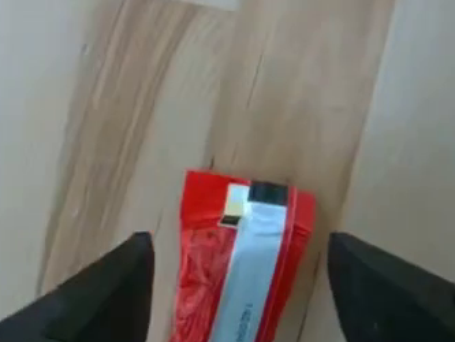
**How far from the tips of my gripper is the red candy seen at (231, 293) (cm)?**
1.2 cm in a straight line.

